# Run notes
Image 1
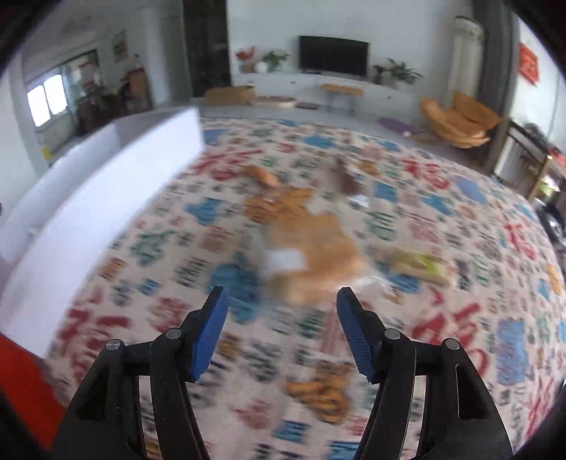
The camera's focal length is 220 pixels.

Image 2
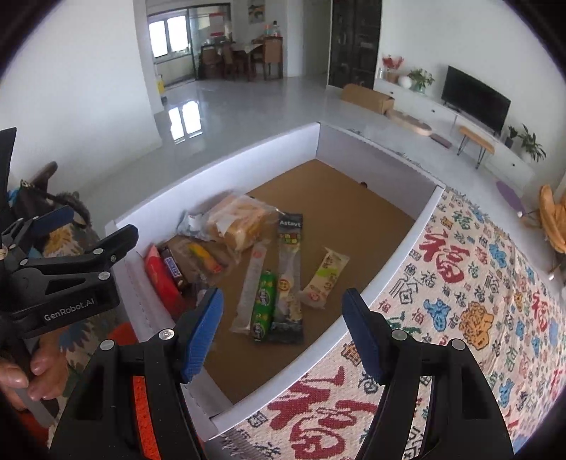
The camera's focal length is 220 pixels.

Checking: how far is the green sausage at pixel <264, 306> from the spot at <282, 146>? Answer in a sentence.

The segment joining the green sausage at pixel <264, 306> and the spot at <282, 146> has a length of 30.0 cm.

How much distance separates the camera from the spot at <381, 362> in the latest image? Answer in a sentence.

The spot at <381, 362> in the latest image appears at a camera distance of 6.2 cm.

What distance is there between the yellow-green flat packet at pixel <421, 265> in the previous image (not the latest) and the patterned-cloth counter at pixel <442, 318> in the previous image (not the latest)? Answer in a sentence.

The vector from the yellow-green flat packet at pixel <421, 265> in the previous image (not the latest) to the patterned-cloth counter at pixel <442, 318> in the previous image (not the latest) has a length of 6.2 cm.

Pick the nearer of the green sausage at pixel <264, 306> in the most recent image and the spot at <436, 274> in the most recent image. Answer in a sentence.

Of the green sausage at pixel <264, 306> in the most recent image and the spot at <436, 274> in the most recent image, the shallower in depth is the green sausage at pixel <264, 306> in the most recent image.

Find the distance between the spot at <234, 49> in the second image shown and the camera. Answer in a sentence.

Relative to the camera, the spot at <234, 49> in the second image shown sits at a depth of 287.4 cm.

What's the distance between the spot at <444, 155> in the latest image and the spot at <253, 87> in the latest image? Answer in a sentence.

The 3D distance between the spot at <444, 155> in the latest image and the spot at <253, 87> in the latest image comes to 287.2 cm.

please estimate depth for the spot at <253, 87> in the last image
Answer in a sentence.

Measured from the camera, the spot at <253, 87> in the last image is 288.3 cm away.

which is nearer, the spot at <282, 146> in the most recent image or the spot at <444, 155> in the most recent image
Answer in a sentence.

In the depth comparison of the spot at <282, 146> in the most recent image and the spot at <444, 155> in the most recent image, the closer one is the spot at <282, 146> in the most recent image.

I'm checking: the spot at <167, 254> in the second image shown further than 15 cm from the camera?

yes

